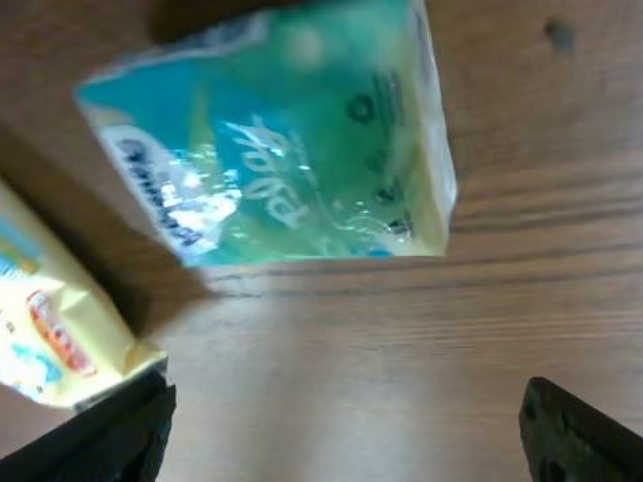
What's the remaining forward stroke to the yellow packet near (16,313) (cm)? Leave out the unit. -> 7.5
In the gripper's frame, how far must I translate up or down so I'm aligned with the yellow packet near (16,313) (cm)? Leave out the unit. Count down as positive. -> 3.0
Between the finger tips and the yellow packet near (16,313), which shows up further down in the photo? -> the finger tips
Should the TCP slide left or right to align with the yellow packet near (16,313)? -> left
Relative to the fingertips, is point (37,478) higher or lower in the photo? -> lower
